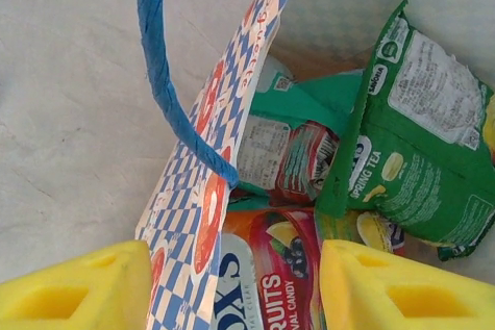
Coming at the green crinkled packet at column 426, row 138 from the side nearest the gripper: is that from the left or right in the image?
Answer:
left
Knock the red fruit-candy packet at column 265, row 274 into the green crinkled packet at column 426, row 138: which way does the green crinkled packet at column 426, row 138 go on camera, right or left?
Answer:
right
